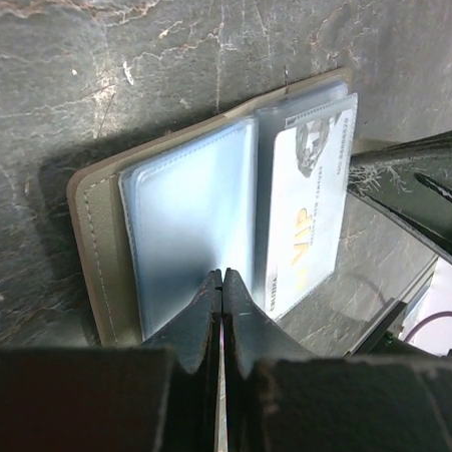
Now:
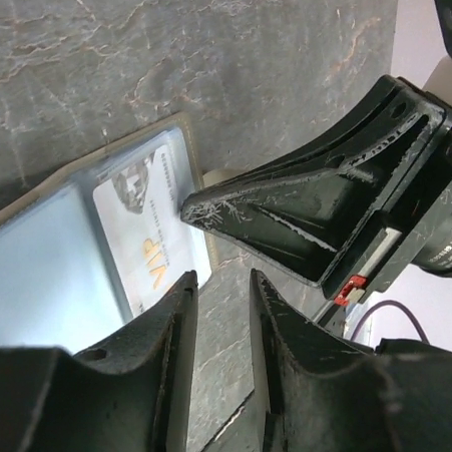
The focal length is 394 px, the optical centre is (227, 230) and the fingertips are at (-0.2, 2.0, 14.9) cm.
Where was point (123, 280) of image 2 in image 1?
[270, 245]
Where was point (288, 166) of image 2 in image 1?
out of view
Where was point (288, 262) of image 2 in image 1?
[441, 244]
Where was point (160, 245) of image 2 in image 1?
[312, 219]
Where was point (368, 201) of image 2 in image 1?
out of view
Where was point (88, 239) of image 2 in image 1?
[249, 187]
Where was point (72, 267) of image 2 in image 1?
[226, 213]
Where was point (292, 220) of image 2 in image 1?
out of view
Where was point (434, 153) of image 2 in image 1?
out of view
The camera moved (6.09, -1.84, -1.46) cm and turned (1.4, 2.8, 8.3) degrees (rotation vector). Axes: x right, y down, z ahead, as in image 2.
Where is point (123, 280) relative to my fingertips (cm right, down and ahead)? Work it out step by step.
Match in image 1: (270, 245)
Lens distortion: small
With the camera's turn undone = (270, 245) rotated by (-1.4, -2.8, -8.3) degrees = (253, 250)
Disparity in x = 253 − 123 = 130 px
Pixels from centre = 253 − 227 = 26 px
Depth = (focal length × move right − pixels from centre × move ahead) / disparity = (394 × 6.09 − 26 × (-1.46)) / 130 = (2399.46 − (-37.96)) / 130 = 2437.42 / 130 = 18.7 cm
Right of the camera = (x − centre x) × depth / focal length = (123 − 227) × 18.7 / 394 = -4.9 cm
Down from the camera = (y − centre y) × depth / focal length = (280 − 230) × 18.7 / 394 = 2.4 cm
Offset = (right, down, depth) − fingertips = (-4.9, 2.4, 18.7) − (-0.2, 2.0, 14.9) = (-4.7, 0.4, 3.8) cm
Is that point where the fingertips would close? no
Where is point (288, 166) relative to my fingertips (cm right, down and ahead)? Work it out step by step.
Match in image 1: out of view, so can't triangulate
Depth by eye ≈ 19.3 cm
Right of the camera = (x − centre x) × depth / focal length = (288 − 227) × 19.3 / 394 = 3.0 cm
Down from the camera = (y − centre y) × depth / focal length = (166 − 230) × 19.3 / 394 = -3.1 cm
Offset = (right, down, depth) − fingertips = (3.0, -3.1, 19.3) − (-0.2, 2.0, 14.9) = (3.2, -5.1, 4.4) cm
Is that point where the fingertips would close? no
